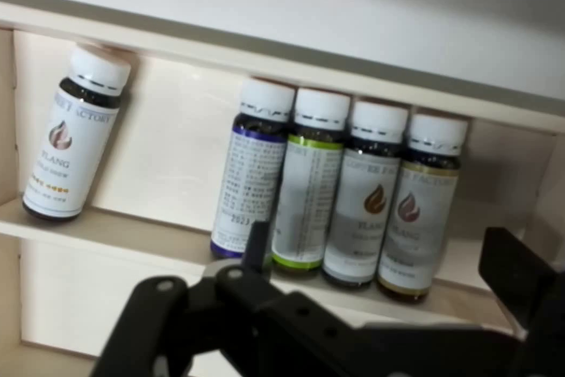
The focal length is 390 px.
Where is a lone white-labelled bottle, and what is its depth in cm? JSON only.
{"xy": [74, 143], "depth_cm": 17.1}
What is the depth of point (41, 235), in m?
0.18
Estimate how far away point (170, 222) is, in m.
0.20
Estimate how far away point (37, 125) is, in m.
0.19
